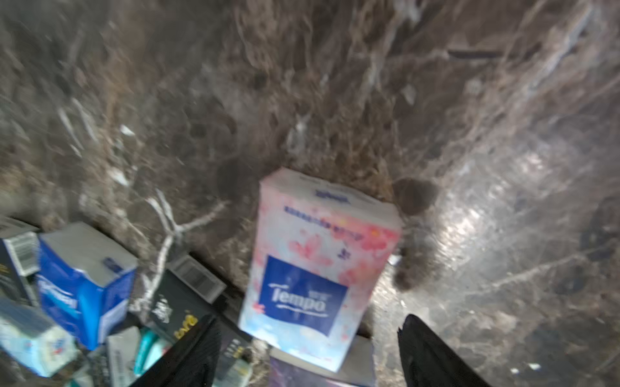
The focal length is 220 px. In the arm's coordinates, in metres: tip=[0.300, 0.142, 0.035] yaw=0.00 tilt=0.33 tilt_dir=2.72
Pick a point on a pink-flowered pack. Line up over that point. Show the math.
Pink-flowered pack: at (328, 235)
Spot straight below the gripper: (308, 319)
Error right in the image: about 0.007 m
Error up in the image: about 0.040 m
Image right, in the arm's axes = (cos(yaw), sin(yaw)) = (cos(0.00), sin(0.00)) = (1.000, 0.000)
Image up, in the arm's axes = (-sin(yaw), cos(yaw)) = (0.000, 1.000)
Move = error right * image right + error up * image up = 0.007 * (1.000, 0.000) + 0.040 * (0.000, 1.000) = (0.007, 0.040) m
Goal = tip + move = (0.300, 0.142) + (0.007, 0.040) = (0.307, 0.182) m
Distance to move = sqrt(0.007^2 + 0.040^2) = 0.041 m
Already lined up (within 0.02 m)? 0.041 >= 0.02, so no
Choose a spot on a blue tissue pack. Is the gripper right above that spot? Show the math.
Blue tissue pack: at (85, 277)
Spot straight below the gripper: (308, 319)
Error right in the image: about -0.143 m
Error up in the image: about -0.009 m (measured in the arm's xy plane; from this camera angle, the point appears above the landing spot)
Image right, in the arm's axes = (cos(yaw), sin(yaw)) = (cos(0.00), sin(0.00)) = (1.000, 0.000)
Image up, in the arm's axes = (-sin(yaw), cos(yaw)) = (0.000, 1.000)
Move = error right * image right + error up * image up = -0.143 * (1.000, 0.000) + (-0.009) * (0.000, 1.000) = (-0.143, -0.009) m
Goal = tip + move = (0.300, 0.142) + (-0.143, -0.009) = (0.157, 0.133) m
Distance to move = sqrt((-0.143)^2 + (-0.009)^2) = 0.143 m
Lined up (within 0.02 m)? 0.143 >= 0.02, so no
